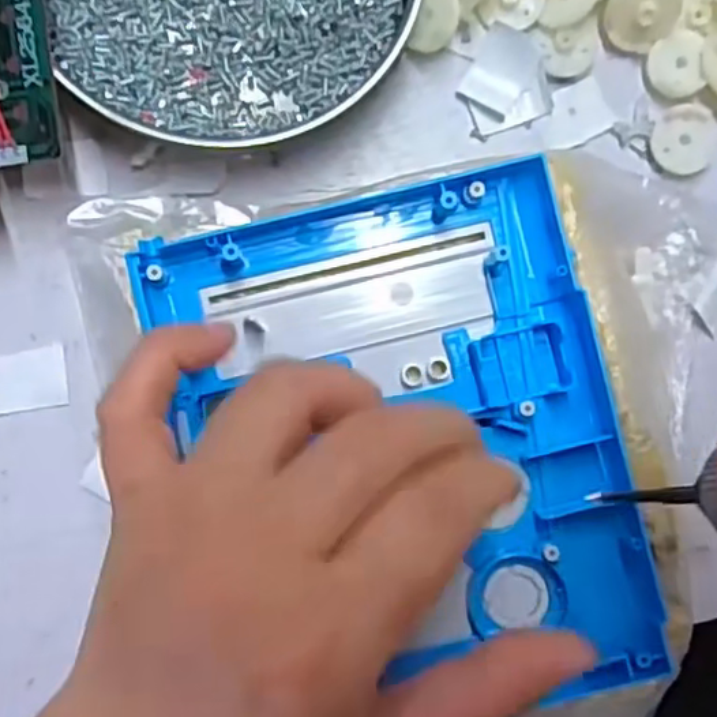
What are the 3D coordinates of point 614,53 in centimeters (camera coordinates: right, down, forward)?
(9.2, -11.1, 29.6)

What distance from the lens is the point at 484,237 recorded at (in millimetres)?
261

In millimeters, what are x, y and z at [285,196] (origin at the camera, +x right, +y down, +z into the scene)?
(-26, -58, 290)

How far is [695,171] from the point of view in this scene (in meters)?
0.293

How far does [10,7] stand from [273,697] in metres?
0.218

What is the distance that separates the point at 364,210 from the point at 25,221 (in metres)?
0.124

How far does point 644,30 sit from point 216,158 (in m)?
0.156

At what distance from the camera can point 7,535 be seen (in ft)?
0.931

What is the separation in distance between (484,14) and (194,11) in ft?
0.336

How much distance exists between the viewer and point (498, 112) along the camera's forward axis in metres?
0.292

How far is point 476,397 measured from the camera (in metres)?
0.257

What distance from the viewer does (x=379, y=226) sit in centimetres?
26.1

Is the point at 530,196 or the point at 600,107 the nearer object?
the point at 530,196

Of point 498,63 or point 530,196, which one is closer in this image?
point 530,196

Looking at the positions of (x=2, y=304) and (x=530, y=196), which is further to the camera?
(x=2, y=304)

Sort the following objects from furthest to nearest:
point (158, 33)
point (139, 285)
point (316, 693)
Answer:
point (158, 33), point (139, 285), point (316, 693)

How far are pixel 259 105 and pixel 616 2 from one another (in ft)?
0.426

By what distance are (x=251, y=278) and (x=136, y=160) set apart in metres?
0.067

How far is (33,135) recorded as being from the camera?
0.253 meters

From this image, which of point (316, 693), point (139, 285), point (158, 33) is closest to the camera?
point (316, 693)

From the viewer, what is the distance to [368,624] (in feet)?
0.533

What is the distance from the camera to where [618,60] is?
0.296 metres

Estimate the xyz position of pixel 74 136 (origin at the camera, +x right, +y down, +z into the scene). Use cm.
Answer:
(-10.1, -7.9, 28.6)
